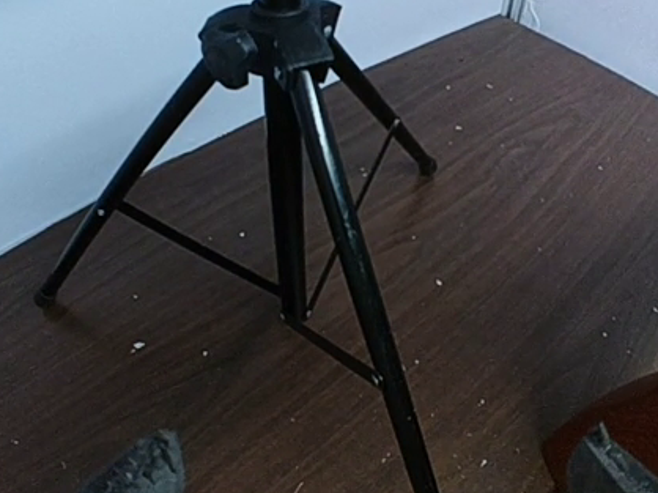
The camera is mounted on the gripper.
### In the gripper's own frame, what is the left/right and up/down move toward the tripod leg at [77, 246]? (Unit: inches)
Left by 8.2 inches, then down by 3.2 inches

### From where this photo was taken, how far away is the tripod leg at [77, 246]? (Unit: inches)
About 13.0 inches

